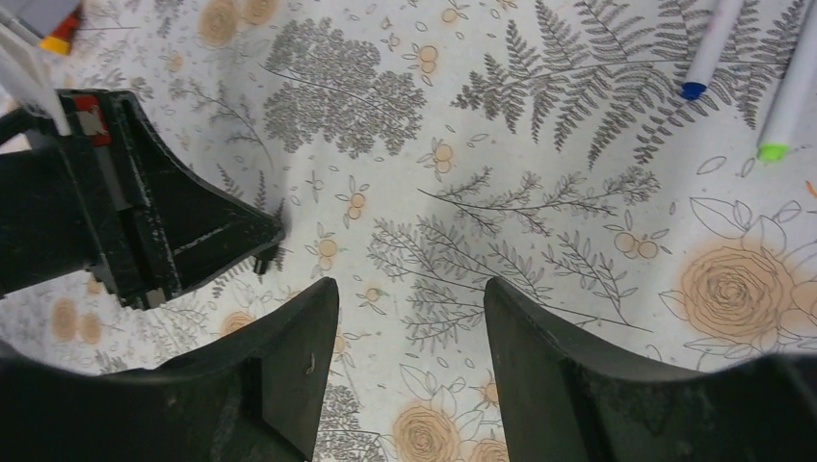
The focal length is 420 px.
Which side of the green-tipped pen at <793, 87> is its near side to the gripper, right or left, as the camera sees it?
left
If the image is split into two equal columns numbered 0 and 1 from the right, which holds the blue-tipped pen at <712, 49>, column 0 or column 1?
column 0
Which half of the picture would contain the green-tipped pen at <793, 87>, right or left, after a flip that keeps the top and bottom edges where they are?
left
